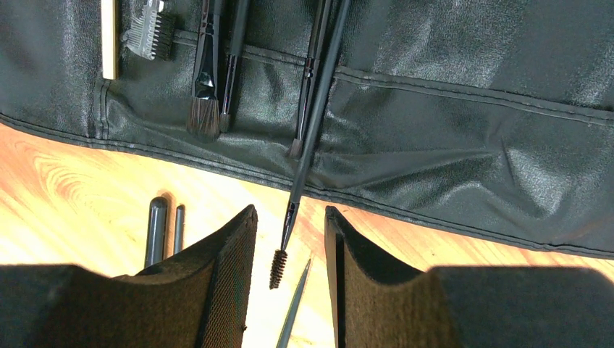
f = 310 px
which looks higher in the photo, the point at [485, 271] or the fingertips the fingertips
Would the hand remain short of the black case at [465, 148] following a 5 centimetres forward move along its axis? no
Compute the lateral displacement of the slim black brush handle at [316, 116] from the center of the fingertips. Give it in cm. 1.2 to the right
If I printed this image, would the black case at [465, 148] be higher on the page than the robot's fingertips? yes
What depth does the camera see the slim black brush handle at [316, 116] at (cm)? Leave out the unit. 16.1
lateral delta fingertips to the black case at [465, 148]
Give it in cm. 8.9 to the right
